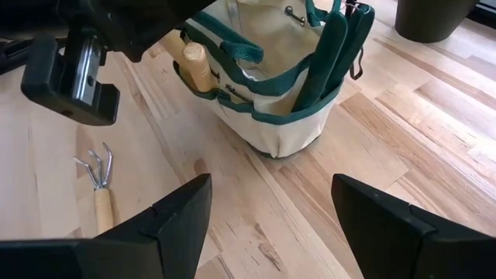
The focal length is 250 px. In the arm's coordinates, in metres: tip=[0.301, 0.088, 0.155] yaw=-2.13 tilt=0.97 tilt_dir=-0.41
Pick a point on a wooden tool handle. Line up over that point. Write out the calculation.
Wooden tool handle: pixel (173, 43)
Where the gripper would land: (298, 253)
Offset right in the image ≈ -0.079 m
Offset up in the image ≈ 0.131 m
Image right, in the arm's axes = (cos(yaw), sin(yaw)) = (cos(-2.13), sin(-2.13)) = (-0.531, -0.848)
Image up, in the arm's axes = (-sin(yaw), cos(yaw)) = (0.848, -0.531)
Move = offset right · image right + offset up · image up = -0.079 · (-0.531, -0.848) + 0.131 · (0.848, -0.531) = (0.153, -0.003) m
New position = tip + move = (0.301, 0.088) + (0.153, -0.003) = (0.454, 0.085) m
Distance to move = √(0.153² + (-0.003)²) = 0.153 m
Lined up already (within 0.02 m)? 0.153 ≥ 0.02, so no
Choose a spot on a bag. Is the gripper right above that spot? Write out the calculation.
Bag: pixel (280, 118)
Where the gripper would land: (298, 253)
Offset right in the image ≈ -0.001 m
Offset up in the image ≈ 0.090 m
Image right, in the arm's axes = (cos(yaw), sin(yaw)) = (cos(-2.13), sin(-2.13)) = (-0.531, -0.848)
Image up, in the arm's axes = (-sin(yaw), cos(yaw)) = (0.848, -0.531)
Move = offset right · image right + offset up · image up = -0.001 · (-0.531, -0.848) + 0.090 · (0.848, -0.531) = (0.077, -0.047) m
New position = tip + move = (0.301, 0.088) + (0.077, -0.047) = (0.378, 0.041) m
Distance to move = √(0.077² + (-0.047)²) = 0.090 m
Lined up (within 0.02 m)? 0.090 ≥ 0.02, so no
